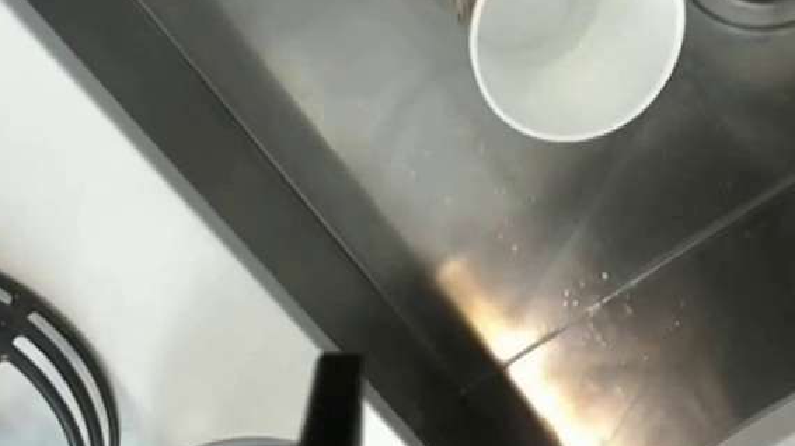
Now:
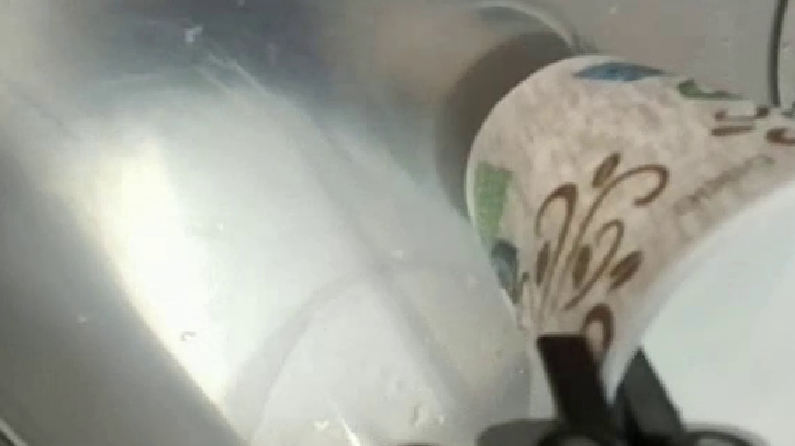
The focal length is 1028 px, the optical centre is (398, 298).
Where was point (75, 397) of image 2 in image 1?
[306, 135]
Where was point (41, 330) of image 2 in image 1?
[291, 98]
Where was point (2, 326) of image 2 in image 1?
[272, 96]
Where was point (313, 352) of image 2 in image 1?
[426, 112]
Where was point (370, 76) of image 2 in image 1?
out of view
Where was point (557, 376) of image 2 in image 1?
on the gripper
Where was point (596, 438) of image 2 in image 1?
on the gripper
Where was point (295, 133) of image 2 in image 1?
out of view
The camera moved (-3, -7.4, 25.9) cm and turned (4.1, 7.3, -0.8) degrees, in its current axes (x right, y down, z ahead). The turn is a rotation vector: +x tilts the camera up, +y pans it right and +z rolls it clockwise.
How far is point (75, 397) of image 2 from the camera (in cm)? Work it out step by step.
In image 1: (306, 135)
Lens distortion: small
Without the rotation = (306, 135) rotated by (-4.1, -7.3, 0.8) degrees = (175, 205)
Parallax in y = 205 - 397 = -192 px
Pixels from centre = 205 - 298 = -93 px
Depth = (focal length * move down - pixels from centre * move ahead) / parallax = (1028 * (-7.4) - (-93) * 25.9) / (-192) = (-7607.2 - (-2408.7)) / (-192) = -5198.5 / (-192) = 27.1 cm
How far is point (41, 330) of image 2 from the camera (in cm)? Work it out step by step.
In image 1: (291, 98)
Lens distortion: small
Without the rotation = (291, 98) rotated by (-4.1, -7.3, 0.8) degrees = (160, 168)
Parallax in y = 168 - 330 = -162 px
Pixels from centre = 168 - 298 = -130 px
Depth = (focal length * move down - pixels from centre * move ahead) / parallax = (1028 * (-7.4) - (-130) * 25.9) / (-162) = (-7607.2 - (-3367)) / (-162) = -4240.2 / (-162) = 26.2 cm
